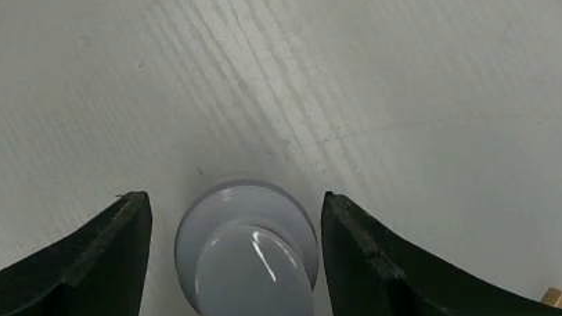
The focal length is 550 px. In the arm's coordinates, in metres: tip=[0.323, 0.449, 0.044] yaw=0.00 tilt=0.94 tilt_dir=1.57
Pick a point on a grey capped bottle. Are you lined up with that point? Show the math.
Grey capped bottle: pixel (251, 276)
Spot straight below the gripper: (233, 204)
Gap right in the picture ≈ 0.005 m
Gap up in the picture ≈ -0.016 m
Picture right, in the arm's axes = (cos(yaw), sin(yaw)) = (cos(0.00), sin(0.00)) = (1.000, 0.000)
Picture up, in the arm's axes = (-sin(yaw), cos(yaw)) = (0.000, 1.000)
Move = gap right · picture right + gap up · picture up = 0.005 · (1.000, 0.000) + (-0.016) · (0.000, 1.000) = (0.005, -0.016) m
Goal = tip + move = (0.323, 0.449) + (0.005, -0.016) = (0.328, 0.433) m
Length of the move = √(0.005² + (-0.016)²) = 0.017 m
Lined up (within 0.02 m)? 0.017 < 0.02, so yes
